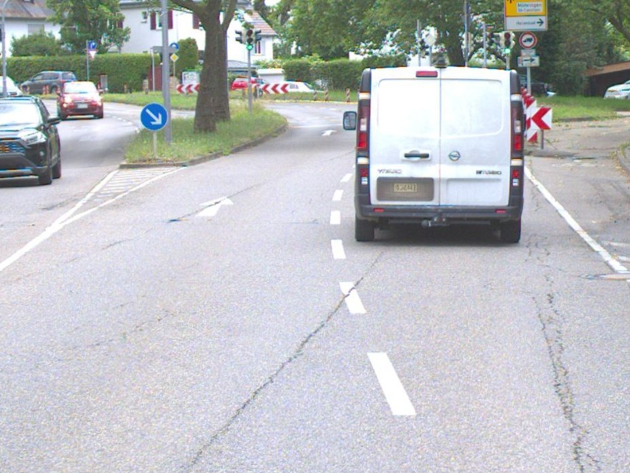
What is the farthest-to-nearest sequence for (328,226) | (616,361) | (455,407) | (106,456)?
(328,226) > (616,361) > (455,407) > (106,456)

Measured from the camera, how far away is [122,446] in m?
10.7

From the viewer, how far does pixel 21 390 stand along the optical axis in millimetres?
12865

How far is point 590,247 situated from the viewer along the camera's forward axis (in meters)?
25.1

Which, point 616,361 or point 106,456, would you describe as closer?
point 106,456

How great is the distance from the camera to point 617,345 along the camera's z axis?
15.6 meters

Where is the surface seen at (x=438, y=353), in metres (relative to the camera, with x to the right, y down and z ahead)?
(0.79, 0.74, 14.83)

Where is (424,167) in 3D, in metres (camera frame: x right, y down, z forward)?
(1.15, -0.72, 24.60)

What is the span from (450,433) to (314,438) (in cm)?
66

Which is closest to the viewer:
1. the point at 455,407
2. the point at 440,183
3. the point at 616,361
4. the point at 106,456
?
the point at 106,456

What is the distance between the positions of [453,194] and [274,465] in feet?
47.1

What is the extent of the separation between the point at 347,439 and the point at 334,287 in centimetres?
886

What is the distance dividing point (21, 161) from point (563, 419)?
3276 cm

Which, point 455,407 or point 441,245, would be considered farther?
point 441,245

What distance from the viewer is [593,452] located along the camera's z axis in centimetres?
1078

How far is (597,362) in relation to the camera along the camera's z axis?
14.5 m

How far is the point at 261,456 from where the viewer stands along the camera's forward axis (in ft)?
34.9

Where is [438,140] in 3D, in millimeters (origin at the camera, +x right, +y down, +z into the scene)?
(1293, -1001, 24564)

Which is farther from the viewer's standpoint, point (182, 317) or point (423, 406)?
point (182, 317)

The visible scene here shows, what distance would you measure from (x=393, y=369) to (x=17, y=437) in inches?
130

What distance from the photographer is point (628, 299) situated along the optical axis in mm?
18963

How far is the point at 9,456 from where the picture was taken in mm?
10455

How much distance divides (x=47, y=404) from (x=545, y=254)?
12.2 meters
